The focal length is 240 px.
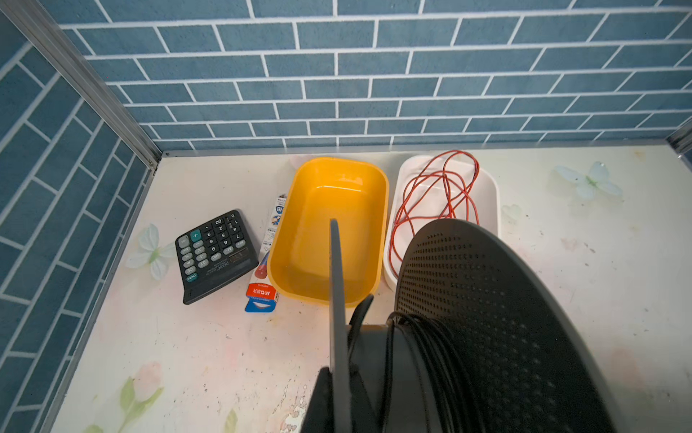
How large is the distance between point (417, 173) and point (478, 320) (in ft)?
1.251

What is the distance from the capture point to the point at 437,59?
412mm

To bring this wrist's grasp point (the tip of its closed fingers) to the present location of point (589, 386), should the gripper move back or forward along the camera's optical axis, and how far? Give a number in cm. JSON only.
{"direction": "back", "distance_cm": 3.3}

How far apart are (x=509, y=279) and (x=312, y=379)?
325 mm

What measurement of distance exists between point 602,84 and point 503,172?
209 mm

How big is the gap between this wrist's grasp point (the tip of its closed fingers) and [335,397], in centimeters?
2.7

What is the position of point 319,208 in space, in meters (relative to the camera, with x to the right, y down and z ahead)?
(-0.033, -0.050, 0.465)

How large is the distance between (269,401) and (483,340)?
0.329 meters

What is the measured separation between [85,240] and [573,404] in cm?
63.2

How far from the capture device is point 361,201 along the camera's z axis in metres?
0.467

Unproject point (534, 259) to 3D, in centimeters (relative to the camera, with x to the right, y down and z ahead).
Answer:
(33.8, 3.7, 41.3)

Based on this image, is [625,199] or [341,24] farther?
[625,199]

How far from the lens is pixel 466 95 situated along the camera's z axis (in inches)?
18.38

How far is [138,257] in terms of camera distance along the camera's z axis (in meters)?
0.435

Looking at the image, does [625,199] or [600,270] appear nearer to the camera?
[600,270]

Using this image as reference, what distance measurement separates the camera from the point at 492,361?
93mm

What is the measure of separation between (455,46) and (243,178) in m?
0.442

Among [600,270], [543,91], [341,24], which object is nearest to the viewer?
[341,24]

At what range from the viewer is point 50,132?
1.265ft

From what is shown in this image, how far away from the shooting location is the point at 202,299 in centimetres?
39.9

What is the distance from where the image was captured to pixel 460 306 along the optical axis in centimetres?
11.4

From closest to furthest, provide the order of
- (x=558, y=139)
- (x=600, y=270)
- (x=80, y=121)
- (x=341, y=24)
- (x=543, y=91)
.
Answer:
(x=341, y=24) → (x=600, y=270) → (x=80, y=121) → (x=543, y=91) → (x=558, y=139)

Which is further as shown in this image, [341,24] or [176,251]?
[176,251]

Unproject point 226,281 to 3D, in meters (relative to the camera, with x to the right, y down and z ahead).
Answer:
(-0.170, 0.064, 0.377)

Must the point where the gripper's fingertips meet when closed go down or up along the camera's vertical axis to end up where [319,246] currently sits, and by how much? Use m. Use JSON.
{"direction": "up", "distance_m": 0.034}

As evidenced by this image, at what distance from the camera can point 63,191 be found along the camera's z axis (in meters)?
0.401

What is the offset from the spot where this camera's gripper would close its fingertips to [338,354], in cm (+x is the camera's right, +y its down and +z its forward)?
(0.1, -1.6, -1.6)
